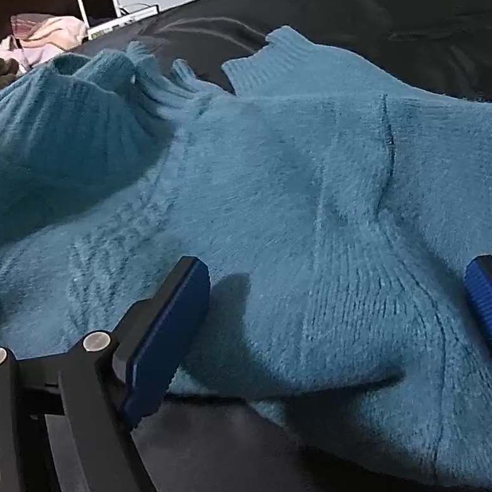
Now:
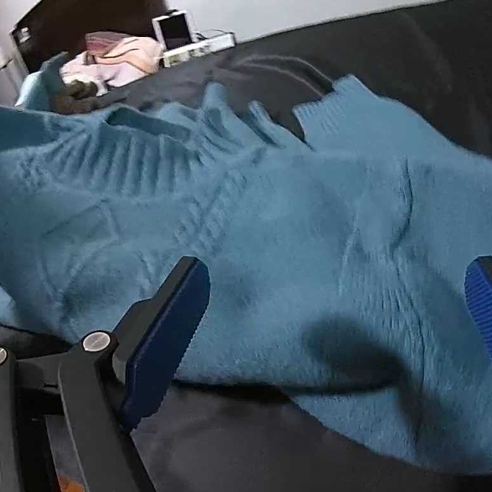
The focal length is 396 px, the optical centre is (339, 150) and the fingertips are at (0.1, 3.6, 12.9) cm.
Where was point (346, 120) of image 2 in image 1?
[283, 71]
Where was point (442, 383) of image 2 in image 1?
[443, 377]
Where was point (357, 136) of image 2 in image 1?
[296, 87]
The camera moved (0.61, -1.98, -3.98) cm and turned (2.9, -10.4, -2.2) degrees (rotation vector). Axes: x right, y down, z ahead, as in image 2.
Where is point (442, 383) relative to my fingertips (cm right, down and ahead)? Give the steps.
Match in image 1: (443, 377)
Lens distortion: large, but it has little effect on this depth
With the camera's turn undone = (443, 377) rotated by (-2.9, 10.4, 2.2) degrees = (519, 427)
Shift in x = 519 - 442 = 77 px
Pixels from centre = 519 - 339 = 180 px
Depth = (focal length * move right - pixels from centre * move ahead) / shift = (396 * 0.61 - 180 * (-3.98)) / 77 = (241.56 - (-716.4)) / 77 = 957.96 / 77 = 12.4 cm
Right of the camera ~ 3.8 cm
Down from the camera ~ 8.6 cm
Offset = (right, down, depth) - fingertips = (3.8, 8.6, 12.4) - (0.1, 3.6, 12.9) = (3.7, 5.0, -0.5) cm
Is that point where the fingertips would close? no
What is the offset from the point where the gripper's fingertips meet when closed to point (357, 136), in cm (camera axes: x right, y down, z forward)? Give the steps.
Match in image 1: (296, 87)
Lens distortion: small
With the camera's turn undone = (296, 87) rotated by (-2.9, 10.4, 2.2) degrees = (370, 107)
Shift in y = 107 - 136 = -29 px
Pixels from centre = 107 - 150 = -43 px
Depth = (focal length * move down - pixels from centre * move ahead) / shift = (396 * (-1.98) - (-43) * (-3.98)) / (-29) = (-784.08 - 171.14) / (-29) = -955.22 / (-29) = 32.9 cm
Right of the camera = (x - centre x) * depth / focal length = (357 - 339) * 32.9 / 396 = 1.5 cm
Down from the camera = (y - centre y) * depth / focal length = (136 - 150) * 32.9 / 396 = -1.2 cm
Offset = (right, down, depth) - fingertips = (1.5, -1.2, 32.9) - (0.1, 3.6, 12.9) = (1.4, -4.8, 20.0) cm
Is that point where the fingertips would close? no
